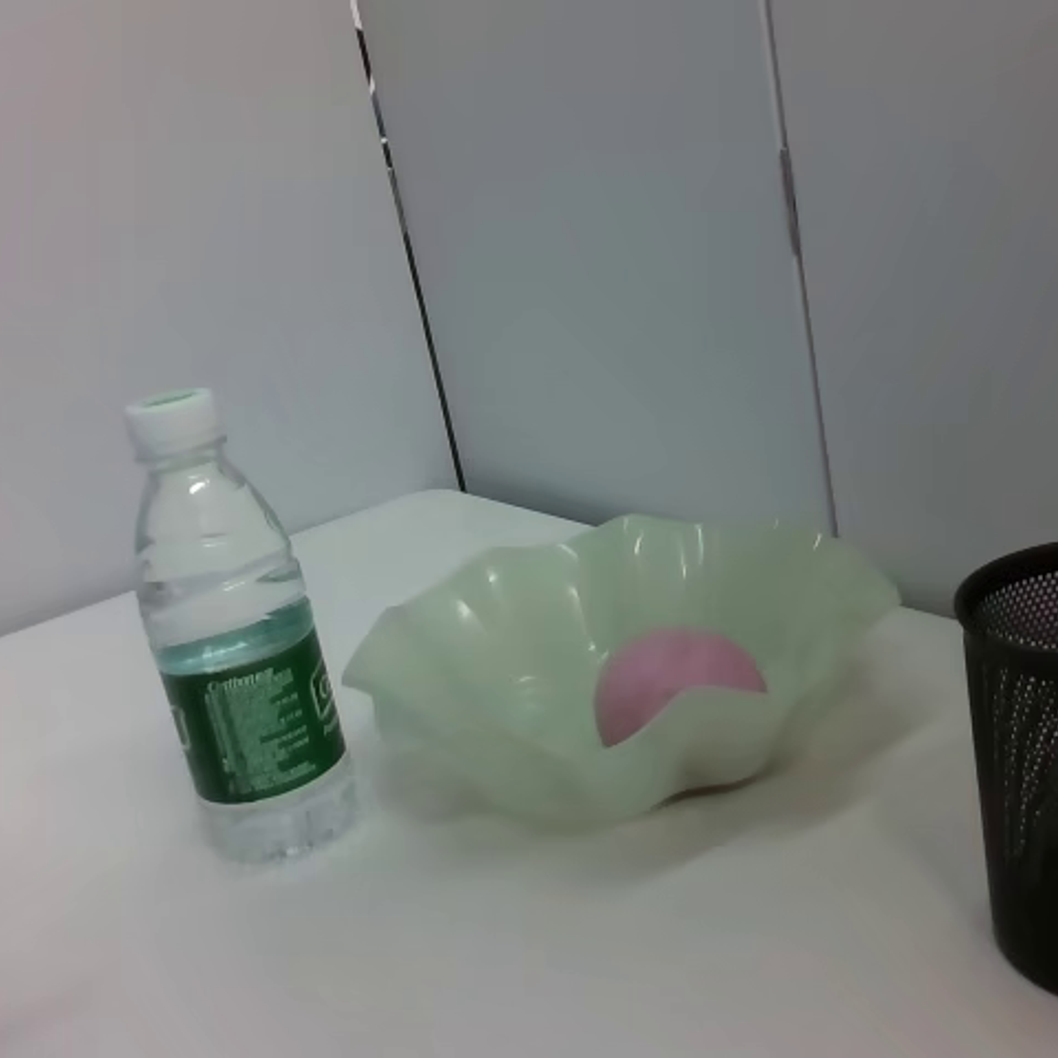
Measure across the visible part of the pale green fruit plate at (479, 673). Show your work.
Real size ≈ 19.8 cm
Edge pixels: (381, 727), (899, 600)
Size in pixels = √((899 − 381)² + (727 − 600)²) = 533 px
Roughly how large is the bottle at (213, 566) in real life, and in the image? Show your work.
Real size ≈ 17.7 cm
Edge pixels: (169, 395), (288, 853)
Size in pixels = √((288 − 169)² + (853 − 395)²) = 473 px
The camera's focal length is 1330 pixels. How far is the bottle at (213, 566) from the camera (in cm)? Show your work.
Distance from the camera = focal length × real size / size in pixels = 1330 × 17.7 / 473 = 49.8 cm
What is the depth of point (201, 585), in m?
0.48
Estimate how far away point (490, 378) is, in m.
0.91
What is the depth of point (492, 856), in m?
0.48
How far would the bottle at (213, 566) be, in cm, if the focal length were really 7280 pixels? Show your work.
Distance from the camera = focal length × real size / size in pixels = 7280 × 17.7 / 473 = 272.4 cm
